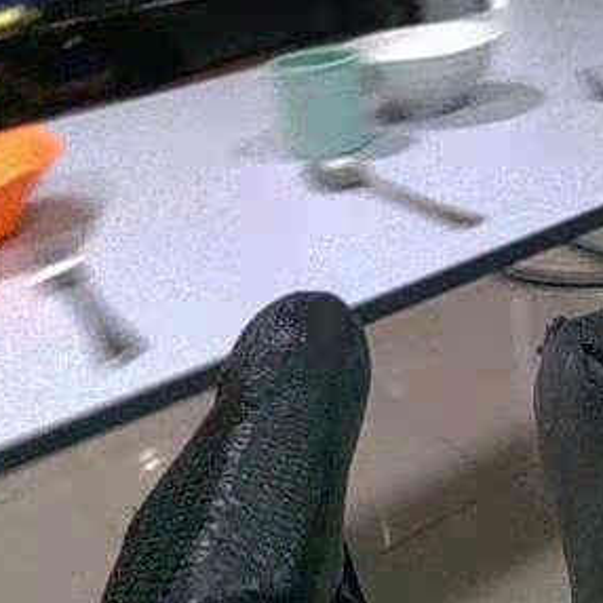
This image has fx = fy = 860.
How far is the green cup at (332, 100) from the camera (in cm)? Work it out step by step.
Physical span ≈ 6.6 cm
Edge pixels: (280, 110), (363, 95)
Span in pixels = √((363 − 280)² + (110 − 95)²) = 84 px
Depth = focal length × physical span ÷ span in pixels = 860 × 6.6 ÷ 84 = 67.6 cm
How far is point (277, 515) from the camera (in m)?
0.06
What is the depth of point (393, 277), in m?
0.46
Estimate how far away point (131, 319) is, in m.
0.46
